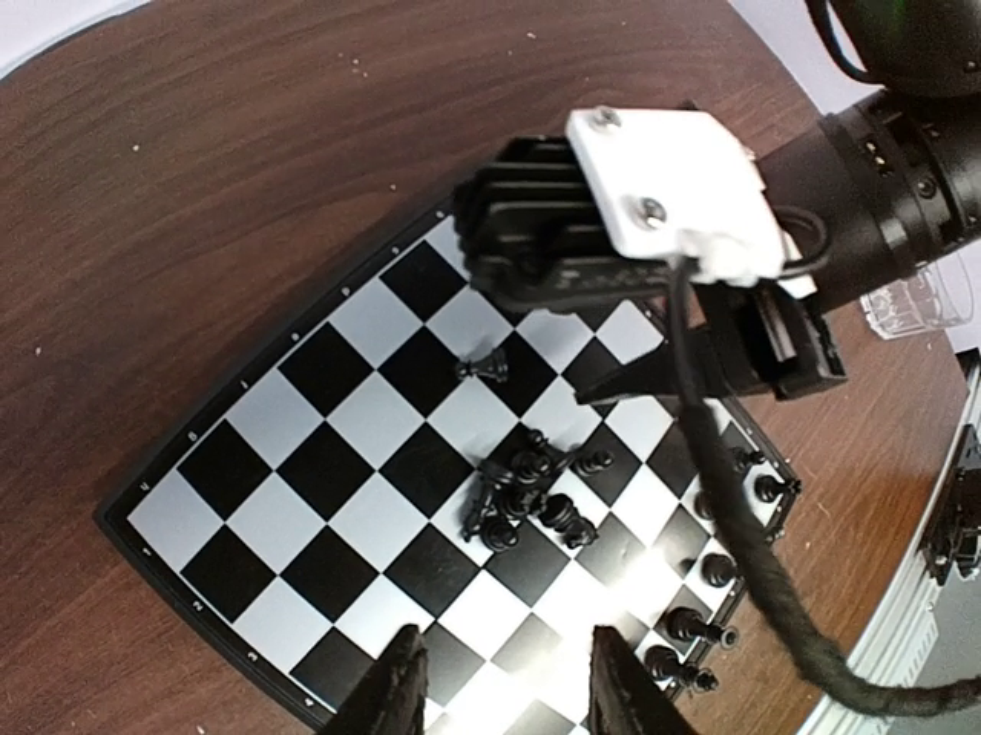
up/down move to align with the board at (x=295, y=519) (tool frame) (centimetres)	4.9 down
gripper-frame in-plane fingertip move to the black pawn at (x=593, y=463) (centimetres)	3.8 to the right, 4.3 down
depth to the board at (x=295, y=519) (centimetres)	20.0
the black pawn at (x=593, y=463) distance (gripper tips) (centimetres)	14.7
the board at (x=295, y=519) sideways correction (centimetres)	9.0 to the left
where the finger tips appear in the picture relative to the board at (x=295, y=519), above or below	below
